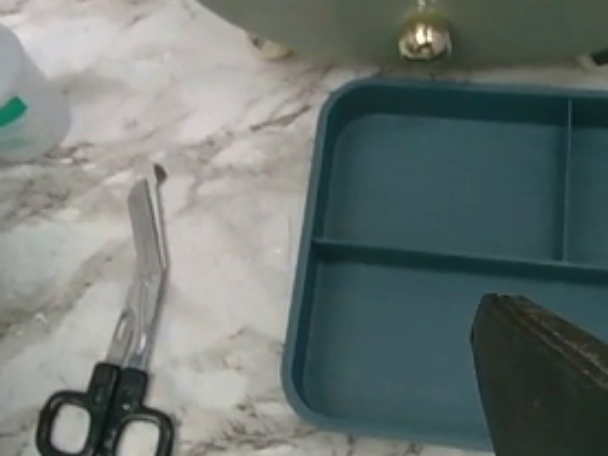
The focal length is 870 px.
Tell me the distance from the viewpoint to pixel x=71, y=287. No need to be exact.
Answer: Approx. 41 centimeters
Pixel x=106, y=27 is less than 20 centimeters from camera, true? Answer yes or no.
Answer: No
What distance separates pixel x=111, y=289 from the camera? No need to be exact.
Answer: Approx. 40 centimeters
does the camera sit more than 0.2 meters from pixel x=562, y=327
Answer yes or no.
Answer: No
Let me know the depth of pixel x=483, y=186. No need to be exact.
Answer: Approx. 40 centimeters
